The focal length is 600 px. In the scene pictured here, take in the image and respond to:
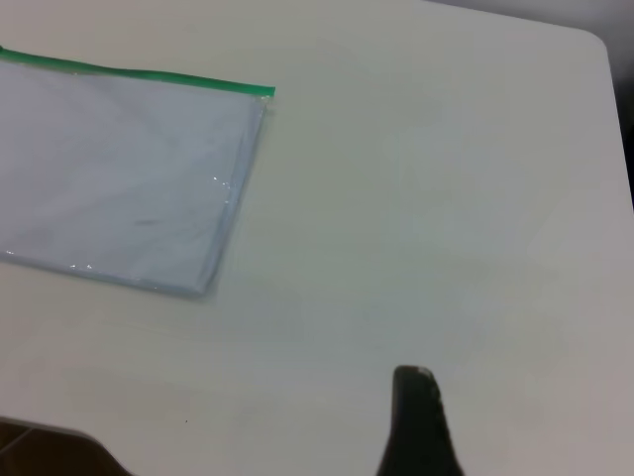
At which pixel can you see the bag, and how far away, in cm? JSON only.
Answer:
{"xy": [119, 178], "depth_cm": 55.6}

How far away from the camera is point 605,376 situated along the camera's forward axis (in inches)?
19.49

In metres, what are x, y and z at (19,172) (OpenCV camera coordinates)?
(-0.265, -0.065, 0.551)

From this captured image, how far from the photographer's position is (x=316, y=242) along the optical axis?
538 millimetres

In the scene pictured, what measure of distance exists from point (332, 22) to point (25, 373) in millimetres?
487

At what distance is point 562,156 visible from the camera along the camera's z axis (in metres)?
0.617

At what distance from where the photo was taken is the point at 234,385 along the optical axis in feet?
1.525

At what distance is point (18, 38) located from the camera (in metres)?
0.642

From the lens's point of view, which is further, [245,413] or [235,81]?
[235,81]

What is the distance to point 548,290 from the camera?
1.750 ft

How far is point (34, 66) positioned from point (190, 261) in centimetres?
28.4

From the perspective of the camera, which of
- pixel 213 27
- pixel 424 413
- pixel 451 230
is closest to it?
pixel 424 413

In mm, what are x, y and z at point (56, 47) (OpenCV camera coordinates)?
(-267, -206, 639)

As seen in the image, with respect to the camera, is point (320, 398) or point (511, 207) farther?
point (511, 207)

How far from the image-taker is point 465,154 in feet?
1.993

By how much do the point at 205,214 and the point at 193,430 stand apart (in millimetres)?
191

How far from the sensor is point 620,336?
515mm

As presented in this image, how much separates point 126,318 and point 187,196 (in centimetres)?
12.8
